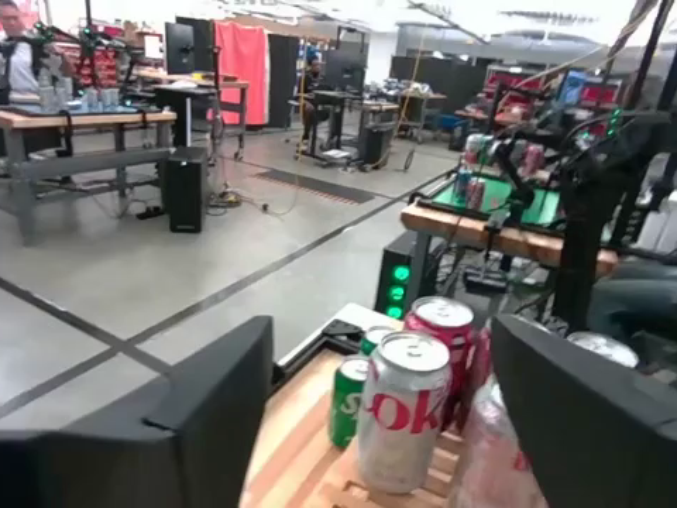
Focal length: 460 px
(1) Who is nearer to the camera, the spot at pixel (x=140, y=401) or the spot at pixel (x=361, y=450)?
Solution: the spot at pixel (x=140, y=401)
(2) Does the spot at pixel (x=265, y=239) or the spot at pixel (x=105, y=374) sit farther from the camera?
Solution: the spot at pixel (x=265, y=239)
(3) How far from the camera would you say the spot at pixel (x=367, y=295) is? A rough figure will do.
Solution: around 2.9 meters
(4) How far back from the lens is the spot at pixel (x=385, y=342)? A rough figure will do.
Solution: around 0.4 meters
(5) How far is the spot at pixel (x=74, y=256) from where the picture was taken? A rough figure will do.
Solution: around 3.0 meters
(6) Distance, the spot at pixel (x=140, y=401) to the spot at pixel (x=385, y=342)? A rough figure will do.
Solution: around 0.3 meters
